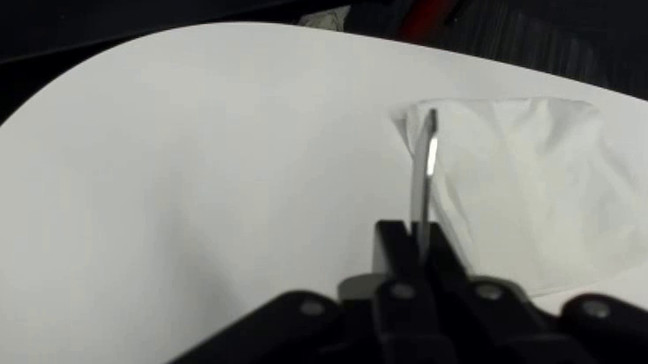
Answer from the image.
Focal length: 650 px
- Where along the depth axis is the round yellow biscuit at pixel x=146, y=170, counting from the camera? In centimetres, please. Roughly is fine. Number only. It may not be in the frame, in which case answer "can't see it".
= can't see it
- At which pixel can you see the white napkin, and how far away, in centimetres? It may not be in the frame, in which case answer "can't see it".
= x=538, y=197, 32 cm
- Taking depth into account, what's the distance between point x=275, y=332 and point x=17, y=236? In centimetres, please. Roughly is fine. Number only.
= 16
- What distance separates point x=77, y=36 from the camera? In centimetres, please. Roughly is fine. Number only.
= 29
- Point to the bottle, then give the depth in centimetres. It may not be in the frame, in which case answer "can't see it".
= can't see it
